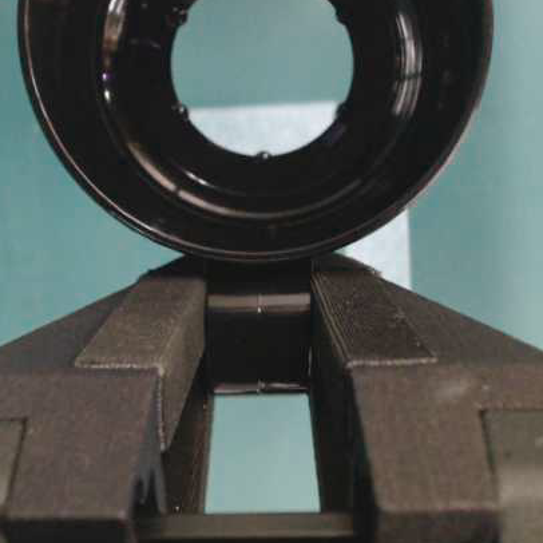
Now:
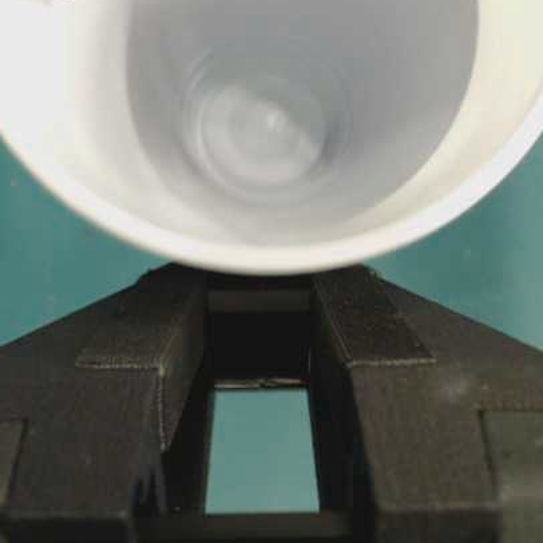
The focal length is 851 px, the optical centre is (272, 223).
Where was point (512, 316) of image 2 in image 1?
[508, 155]
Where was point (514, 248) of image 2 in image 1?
[511, 85]
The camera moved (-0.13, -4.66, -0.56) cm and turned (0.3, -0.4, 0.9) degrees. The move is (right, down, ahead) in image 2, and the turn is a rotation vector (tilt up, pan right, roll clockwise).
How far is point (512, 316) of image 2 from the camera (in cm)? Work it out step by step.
Match in image 1: (508, 155)
Lens distortion: small
Without the rotation = (508, 155) rotated by (-0.3, 0.4, -0.9) degrees = (513, 156)
Parallax in y = 156 - 316 = -160 px
Pixels from centre = 156 - 223 = -67 px
Depth = (focal length * move down - pixels from centre * move ahead) / parallax = (851 * (-4.66) - (-67) * (-0.56)) / (-160) = (-3965.66 - 37.52) / (-160) = -4003.18 / (-160) = 25.0 cm
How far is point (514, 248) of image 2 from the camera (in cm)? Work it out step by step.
Match in image 1: (511, 85)
Lens distortion: small
Without the rotation = (511, 85) rotated by (-0.3, 0.4, -0.9) degrees = (515, 86)
Parallax in y = 86 - 248 = -162 px
Pixels from centre = 86 - 223 = -137 px
Depth = (focal length * move down - pixels from centre * move ahead) / parallax = (851 * (-4.66) - (-137) * (-0.56)) / (-162) = (-3965.66 - 76.72) / (-162) = -4042.38 / (-162) = 25.0 cm
